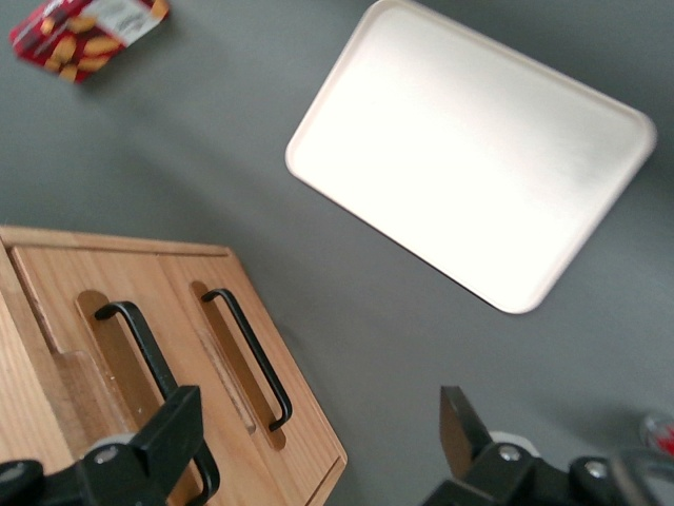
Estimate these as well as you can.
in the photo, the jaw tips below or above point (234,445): Above.
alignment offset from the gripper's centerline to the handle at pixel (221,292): Left by 129 mm, down by 30 mm.
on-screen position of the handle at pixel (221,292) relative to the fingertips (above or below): Above.
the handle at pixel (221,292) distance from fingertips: 332 mm.
